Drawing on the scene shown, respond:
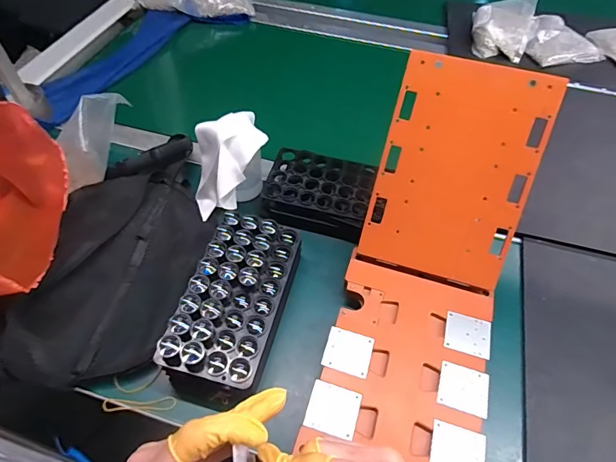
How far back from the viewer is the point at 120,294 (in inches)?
18.87

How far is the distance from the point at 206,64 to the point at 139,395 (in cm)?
80.3

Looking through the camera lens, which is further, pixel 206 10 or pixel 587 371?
pixel 206 10

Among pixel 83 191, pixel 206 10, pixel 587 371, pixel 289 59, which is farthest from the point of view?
pixel 289 59

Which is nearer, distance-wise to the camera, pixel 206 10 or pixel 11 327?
pixel 11 327

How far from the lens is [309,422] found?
1.252 ft

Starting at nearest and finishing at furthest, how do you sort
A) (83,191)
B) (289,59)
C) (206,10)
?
1. (83,191)
2. (206,10)
3. (289,59)

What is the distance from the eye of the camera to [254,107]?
43.65 inches

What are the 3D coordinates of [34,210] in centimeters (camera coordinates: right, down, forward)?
(-34.3, -2.6, 49.8)

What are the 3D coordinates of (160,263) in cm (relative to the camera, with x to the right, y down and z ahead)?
(-18.5, 4.1, 50.1)

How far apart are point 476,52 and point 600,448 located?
70.5 cm

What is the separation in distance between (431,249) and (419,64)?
0.203 m

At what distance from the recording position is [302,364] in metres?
0.445

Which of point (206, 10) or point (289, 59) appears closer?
point (206, 10)

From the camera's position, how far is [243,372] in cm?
39.0

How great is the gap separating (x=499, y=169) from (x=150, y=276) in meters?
0.423

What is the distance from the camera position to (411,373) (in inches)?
16.18

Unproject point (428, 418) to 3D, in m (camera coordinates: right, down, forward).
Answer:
(0.115, 0.181, 0.386)

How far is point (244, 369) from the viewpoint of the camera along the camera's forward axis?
1.281 feet

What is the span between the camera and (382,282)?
47.4cm

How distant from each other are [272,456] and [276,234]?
0.864 ft

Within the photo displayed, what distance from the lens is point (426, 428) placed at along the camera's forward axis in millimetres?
381

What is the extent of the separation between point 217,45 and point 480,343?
2.759 ft
